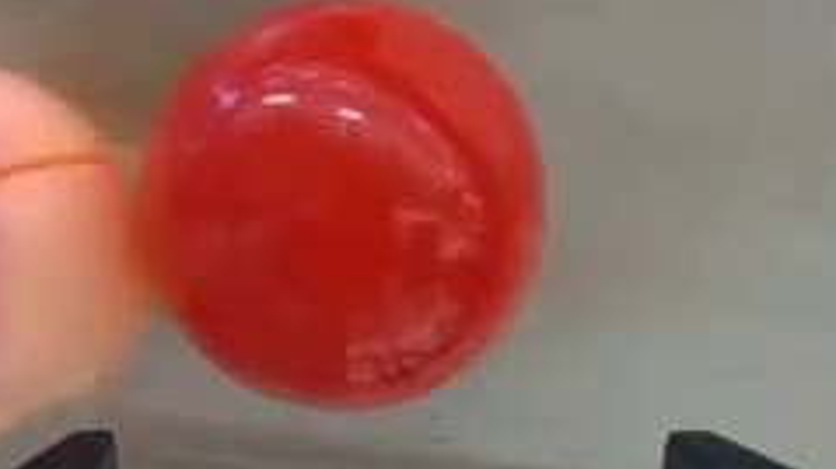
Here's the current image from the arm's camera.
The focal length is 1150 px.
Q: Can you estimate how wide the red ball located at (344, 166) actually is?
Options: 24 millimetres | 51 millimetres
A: 51 millimetres
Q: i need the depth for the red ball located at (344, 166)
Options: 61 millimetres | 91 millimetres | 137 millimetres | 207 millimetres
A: 137 millimetres
